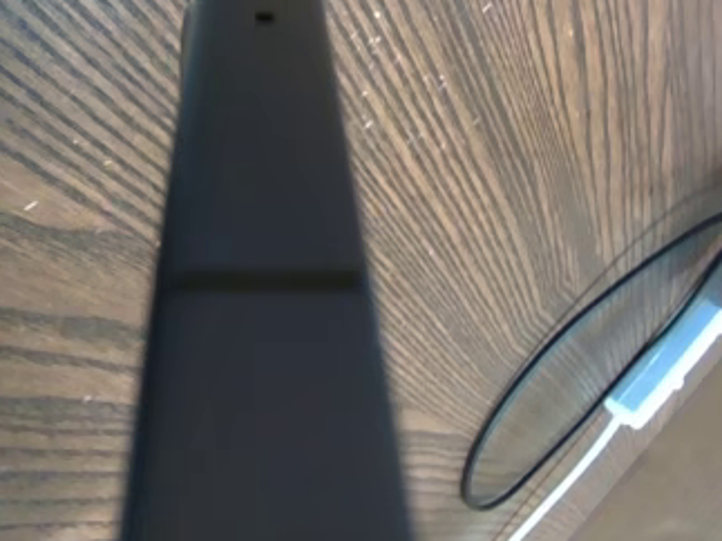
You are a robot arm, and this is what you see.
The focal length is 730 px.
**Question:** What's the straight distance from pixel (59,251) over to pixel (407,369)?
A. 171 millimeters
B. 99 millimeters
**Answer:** A. 171 millimeters

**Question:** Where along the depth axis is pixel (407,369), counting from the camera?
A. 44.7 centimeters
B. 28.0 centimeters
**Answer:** B. 28.0 centimeters

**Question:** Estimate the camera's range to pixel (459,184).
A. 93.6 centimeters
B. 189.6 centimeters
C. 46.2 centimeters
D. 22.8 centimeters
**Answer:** D. 22.8 centimeters

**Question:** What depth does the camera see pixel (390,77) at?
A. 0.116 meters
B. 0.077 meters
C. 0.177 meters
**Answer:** C. 0.177 meters

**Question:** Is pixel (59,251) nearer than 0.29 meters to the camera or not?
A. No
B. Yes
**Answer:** B. Yes

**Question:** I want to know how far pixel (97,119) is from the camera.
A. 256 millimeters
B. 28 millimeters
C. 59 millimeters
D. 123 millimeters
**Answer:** D. 123 millimeters

